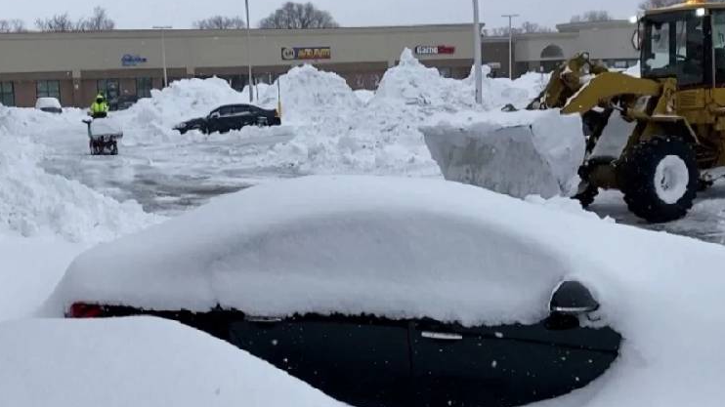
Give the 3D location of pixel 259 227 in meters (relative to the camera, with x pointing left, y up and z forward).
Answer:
(0.53, -0.13, 4.73)

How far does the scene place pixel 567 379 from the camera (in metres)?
4.33

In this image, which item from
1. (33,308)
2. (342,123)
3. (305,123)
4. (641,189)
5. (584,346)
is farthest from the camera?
(305,123)

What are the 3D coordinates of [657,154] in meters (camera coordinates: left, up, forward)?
(-3.88, 0.64, 12.14)

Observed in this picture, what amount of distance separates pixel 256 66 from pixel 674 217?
209 feet

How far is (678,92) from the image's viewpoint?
13.3m

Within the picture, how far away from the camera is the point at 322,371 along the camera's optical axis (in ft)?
14.8

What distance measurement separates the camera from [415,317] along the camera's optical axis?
4.38 meters

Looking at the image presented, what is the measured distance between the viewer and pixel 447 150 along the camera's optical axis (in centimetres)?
1298

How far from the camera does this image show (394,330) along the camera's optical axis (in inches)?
174

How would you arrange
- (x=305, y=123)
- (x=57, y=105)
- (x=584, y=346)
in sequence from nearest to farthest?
(x=584, y=346)
(x=305, y=123)
(x=57, y=105)

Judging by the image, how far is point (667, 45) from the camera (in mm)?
13655

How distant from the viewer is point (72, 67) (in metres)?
71.4

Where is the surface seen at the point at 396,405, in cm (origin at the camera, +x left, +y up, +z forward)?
(-16, -97, 445)

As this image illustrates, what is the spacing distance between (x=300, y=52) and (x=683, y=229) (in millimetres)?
64321

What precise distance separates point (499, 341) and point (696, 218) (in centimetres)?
931

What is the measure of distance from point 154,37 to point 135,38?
5.04 ft

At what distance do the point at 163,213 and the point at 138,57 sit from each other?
2370 inches

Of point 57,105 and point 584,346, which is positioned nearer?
point 584,346

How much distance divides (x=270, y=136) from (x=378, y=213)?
103 ft

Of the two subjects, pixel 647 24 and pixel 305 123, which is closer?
pixel 647 24

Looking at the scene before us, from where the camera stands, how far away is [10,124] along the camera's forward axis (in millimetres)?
41189

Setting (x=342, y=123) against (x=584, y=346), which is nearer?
(x=584, y=346)
